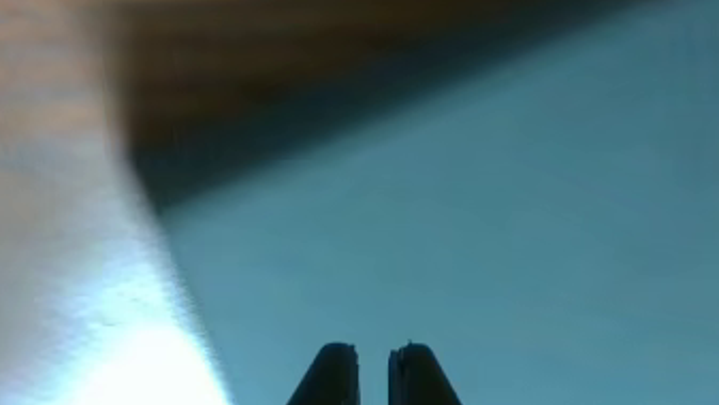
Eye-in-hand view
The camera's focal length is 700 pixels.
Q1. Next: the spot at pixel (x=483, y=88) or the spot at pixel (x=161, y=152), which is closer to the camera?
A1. That would be the spot at pixel (x=483, y=88).

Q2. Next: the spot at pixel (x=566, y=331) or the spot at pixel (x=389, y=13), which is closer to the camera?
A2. That would be the spot at pixel (x=566, y=331).

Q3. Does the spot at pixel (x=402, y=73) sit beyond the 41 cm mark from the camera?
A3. no

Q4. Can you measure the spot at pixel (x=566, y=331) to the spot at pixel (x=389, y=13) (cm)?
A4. Around 13.0 cm, point to point.

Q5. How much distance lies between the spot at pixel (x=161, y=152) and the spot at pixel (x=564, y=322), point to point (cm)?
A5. My estimate is 14.1 cm.

